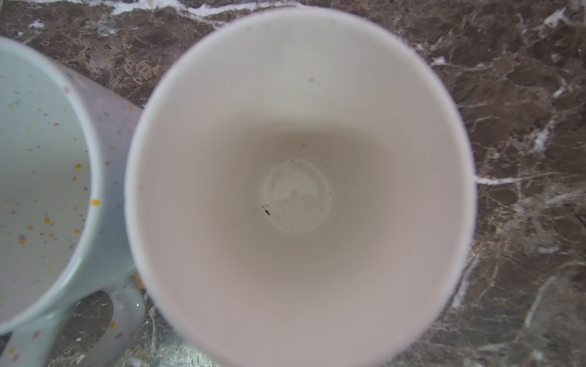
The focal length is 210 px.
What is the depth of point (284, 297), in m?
0.073
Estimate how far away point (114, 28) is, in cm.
17.3
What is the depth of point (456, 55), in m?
0.164
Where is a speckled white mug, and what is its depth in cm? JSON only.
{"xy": [302, 186], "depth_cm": 14.9}
